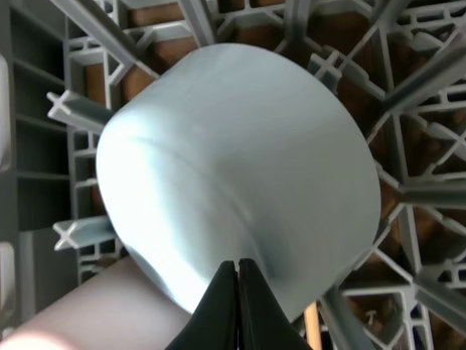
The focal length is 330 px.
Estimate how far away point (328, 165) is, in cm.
10.6
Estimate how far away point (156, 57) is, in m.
0.220
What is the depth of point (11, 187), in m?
0.162
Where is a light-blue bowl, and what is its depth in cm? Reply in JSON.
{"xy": [234, 179], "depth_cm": 10.0}
